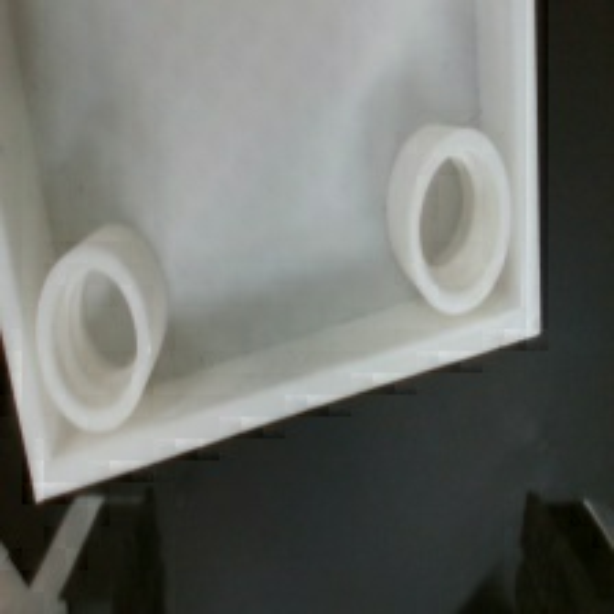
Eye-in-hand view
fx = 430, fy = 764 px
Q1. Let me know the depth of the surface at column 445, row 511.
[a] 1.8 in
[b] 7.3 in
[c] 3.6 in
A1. b

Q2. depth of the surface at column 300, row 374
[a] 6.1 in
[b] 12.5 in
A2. a

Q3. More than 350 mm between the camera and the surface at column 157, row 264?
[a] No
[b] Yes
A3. a

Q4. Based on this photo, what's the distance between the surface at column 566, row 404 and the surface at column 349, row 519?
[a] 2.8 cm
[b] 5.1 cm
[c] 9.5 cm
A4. c

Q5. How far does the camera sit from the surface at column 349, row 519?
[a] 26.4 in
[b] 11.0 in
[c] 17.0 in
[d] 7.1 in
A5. d

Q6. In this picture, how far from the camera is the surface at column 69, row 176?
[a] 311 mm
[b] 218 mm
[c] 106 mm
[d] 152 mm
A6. d

